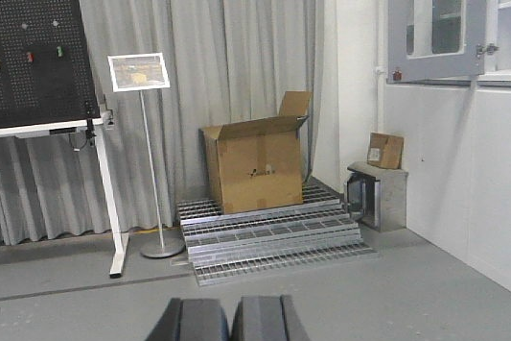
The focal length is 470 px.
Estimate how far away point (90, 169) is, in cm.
306.5
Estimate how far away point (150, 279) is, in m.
2.479
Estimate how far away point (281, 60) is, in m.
3.088
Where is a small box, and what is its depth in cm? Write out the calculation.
Location: (386, 146)
Endpoints: (368, 149), (400, 153)
Apparent span = √((400 - 368)² + (153 - 149)²) = 32 px
Real span ≈ 20.3 cm
Distance = focal length · real span / apparent span = 470 · 20.3 / 32 = 298.2 cm
